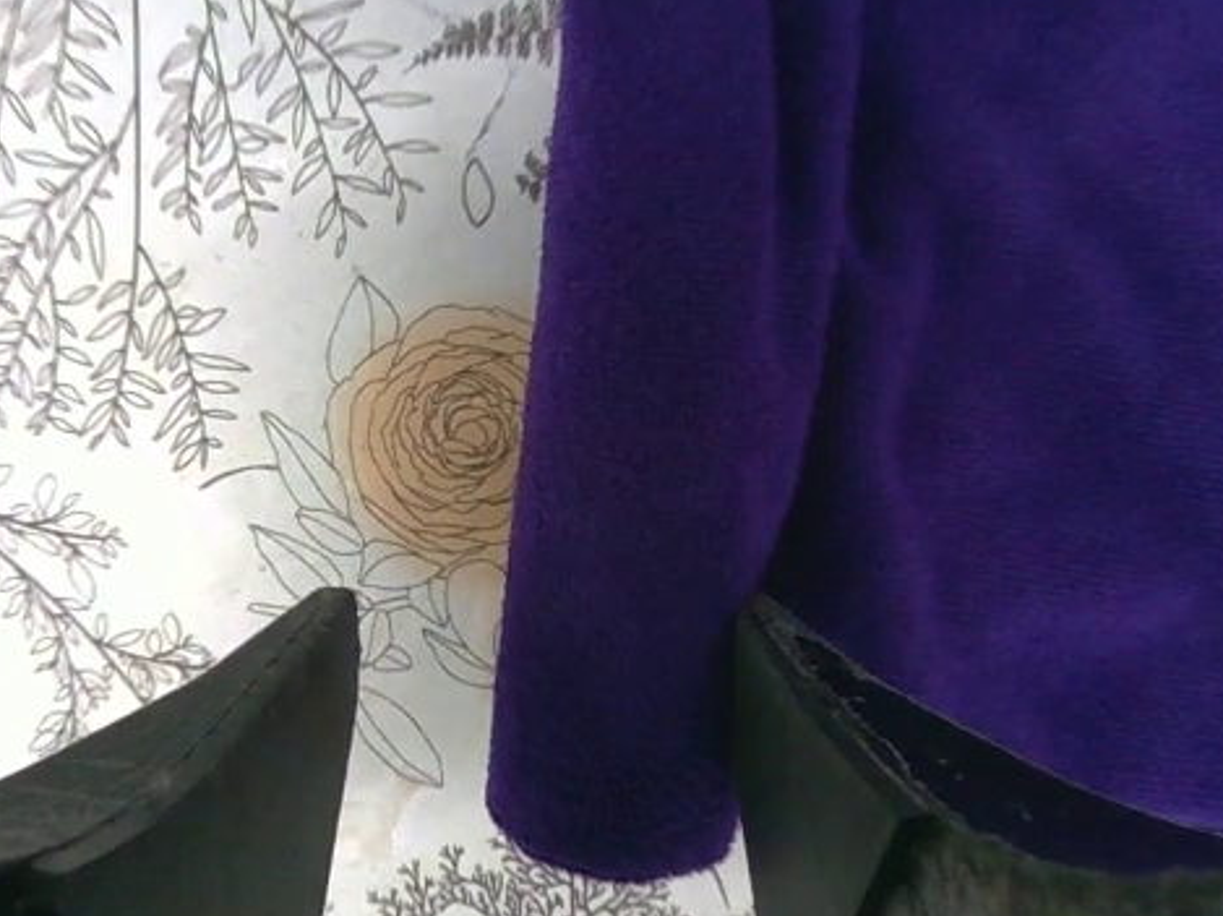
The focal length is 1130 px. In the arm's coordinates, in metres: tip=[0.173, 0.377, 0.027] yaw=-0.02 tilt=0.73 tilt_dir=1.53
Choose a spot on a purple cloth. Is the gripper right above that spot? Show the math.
Purple cloth: at (1088, 343)
Spot straight below the gripper: (535, 612)
Gap right in the picture ≈ 0.077 m
Gap up in the picture ≈ 0.035 m
Picture right, in the arm's axes = (cos(yaw), sin(yaw)) = (cos(-0.02), sin(-0.02)) = (1.000, -0.020)
Picture up, in the arm's axes = (-sin(yaw), cos(yaw)) = (0.020, 1.000)
Move = gap right × picture right + gap up × picture up = 0.077 × (1.000, -0.020) + 0.035 × (0.020, 1.000) = (0.078, 0.033) m
New position = tip + move = (0.173, 0.377) + (0.078, 0.033) = (0.251, 0.410) m
Length of the move = √(0.078² + 0.033²) = 0.085 m
Lined up (within 0.02 m)? 0.085 ≥ 0.02, so no
